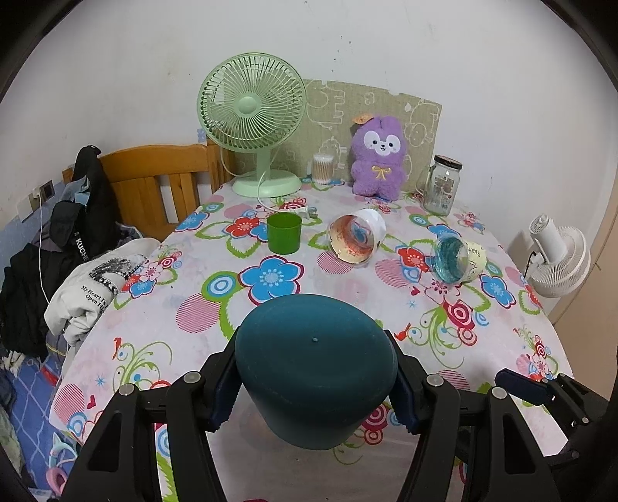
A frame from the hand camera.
When you look at this picture and think about how far things are from the camera, which would you say is nearer, pixel x=367, y=469 or pixel x=218, y=356?
pixel x=218, y=356
how far away is pixel x=367, y=469 from pixel x=384, y=296
Measure in m.
0.207
Distance of pixel x=301, y=365 from the lens in m?
0.072
Quick one: depth of pixel x=384, y=296 in m?
0.293
Looking at this photo, is pixel x=416, y=132 farther from the camera than pixel x=258, y=423? Write 1 for yes and 0 for no.
1
Find the depth of pixel x=250, y=108. Measure in m.
0.348
Tell me how far it is between pixel x=416, y=132 and pixel x=218, y=356. Measure in m.
0.677
